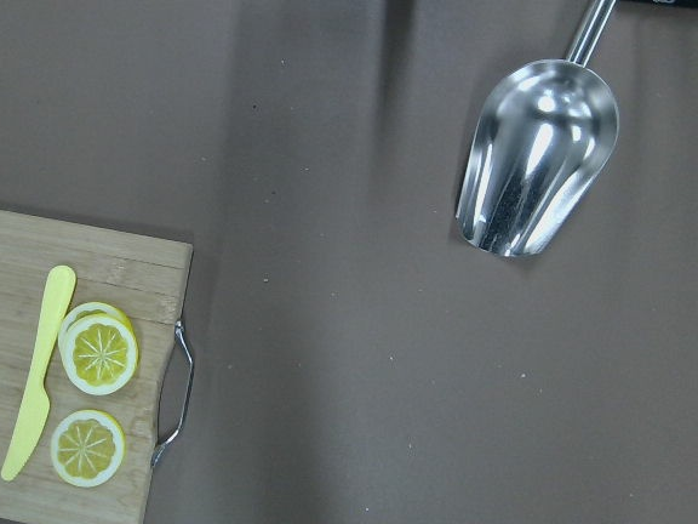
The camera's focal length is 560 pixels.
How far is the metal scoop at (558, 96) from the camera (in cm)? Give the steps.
Real size ≈ 8.3 cm
Edges: (519, 70), (616, 135)
Apparent size = √((616 - 519)² + (135 - 70)²) = 117 px
Distance from the camera = focal length · real size / apparent size = 560 · 8.3 / 117 = 39.7 cm
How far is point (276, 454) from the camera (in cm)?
44.6
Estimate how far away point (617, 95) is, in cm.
44.6
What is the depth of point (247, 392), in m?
0.450
